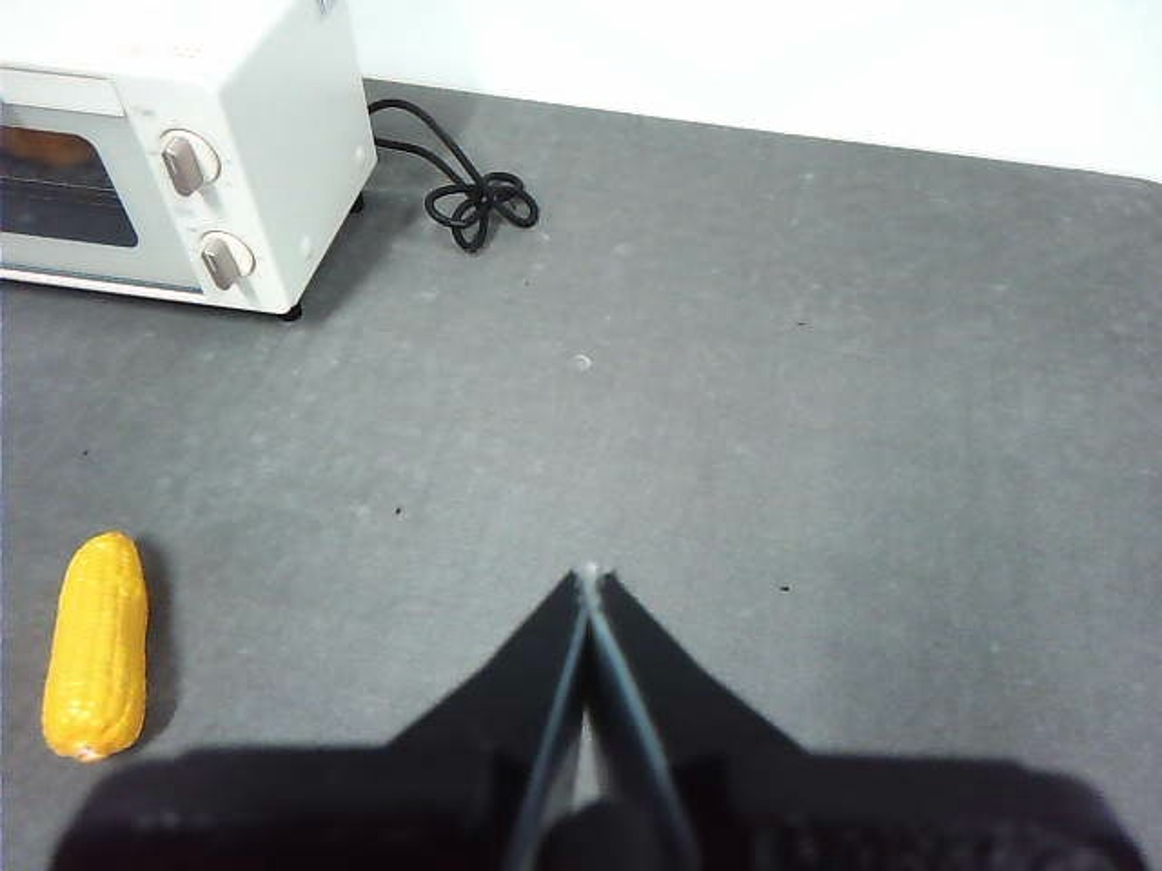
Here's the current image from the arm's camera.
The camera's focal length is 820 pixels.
Question: how long is the corn cob
A: 11.9 in B: 7.6 in C: 4.8 in D: 18.7 in
Answer: C: 4.8 in

